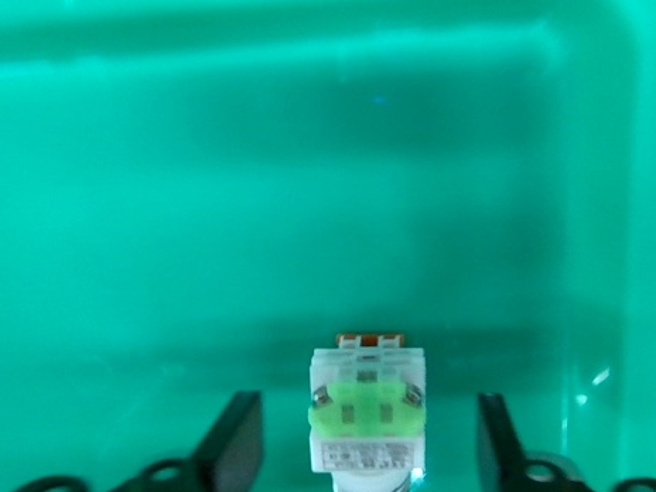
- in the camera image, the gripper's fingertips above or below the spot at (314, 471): Above
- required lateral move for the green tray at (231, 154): Left
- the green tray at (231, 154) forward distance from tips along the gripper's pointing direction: 17 millimeters
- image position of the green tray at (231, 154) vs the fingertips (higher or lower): Higher
